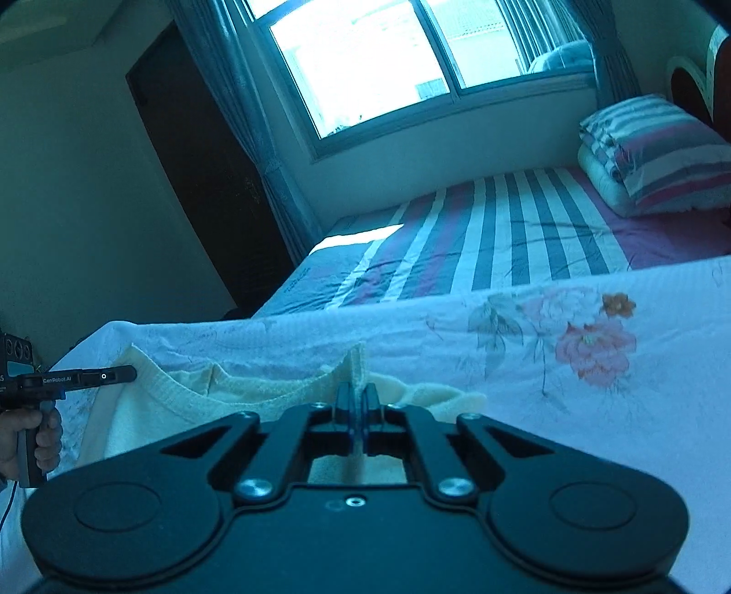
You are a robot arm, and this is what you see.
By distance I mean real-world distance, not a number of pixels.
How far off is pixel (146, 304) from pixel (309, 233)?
Around 1.34 m
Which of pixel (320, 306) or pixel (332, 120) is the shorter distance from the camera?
Pixel (320, 306)
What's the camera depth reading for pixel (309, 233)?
Around 1.94 m
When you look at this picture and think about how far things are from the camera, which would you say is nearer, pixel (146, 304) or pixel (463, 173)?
Pixel (463, 173)
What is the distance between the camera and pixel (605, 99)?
Around 1.03 m
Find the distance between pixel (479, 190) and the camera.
Around 1.46 m
